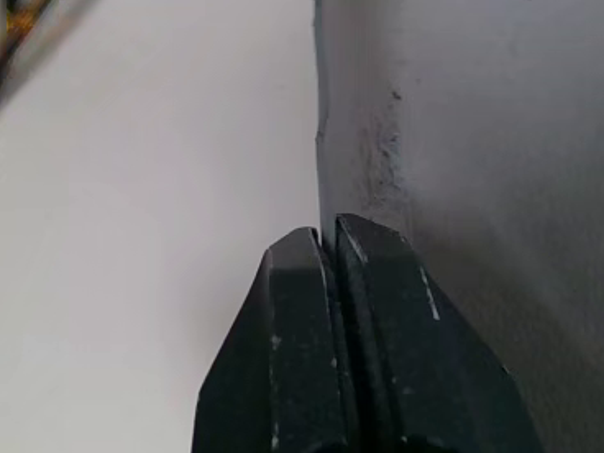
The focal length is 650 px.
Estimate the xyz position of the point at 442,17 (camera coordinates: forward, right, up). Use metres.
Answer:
(0.135, 0.029, 0.044)

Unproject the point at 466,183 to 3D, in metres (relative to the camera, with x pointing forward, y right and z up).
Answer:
(0.118, 0.030, 0.008)

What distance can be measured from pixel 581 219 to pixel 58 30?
124mm

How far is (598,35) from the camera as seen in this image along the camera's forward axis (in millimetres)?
130

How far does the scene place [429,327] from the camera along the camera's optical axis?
6.7 centimetres

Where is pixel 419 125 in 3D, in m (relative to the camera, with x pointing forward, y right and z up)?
(0.125, 0.023, 0.020)

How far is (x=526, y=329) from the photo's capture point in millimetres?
103

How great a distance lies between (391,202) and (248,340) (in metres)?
0.056

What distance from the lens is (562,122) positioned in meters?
0.122

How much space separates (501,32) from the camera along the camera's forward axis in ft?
0.434

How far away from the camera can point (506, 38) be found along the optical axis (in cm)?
13.2

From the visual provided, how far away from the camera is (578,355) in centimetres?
9.9

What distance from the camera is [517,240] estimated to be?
0.111 m

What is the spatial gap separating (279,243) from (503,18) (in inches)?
3.13

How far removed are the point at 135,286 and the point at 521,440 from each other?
85 millimetres

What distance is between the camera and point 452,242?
0.370 feet

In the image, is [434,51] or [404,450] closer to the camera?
[404,450]

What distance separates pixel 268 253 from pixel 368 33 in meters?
0.070
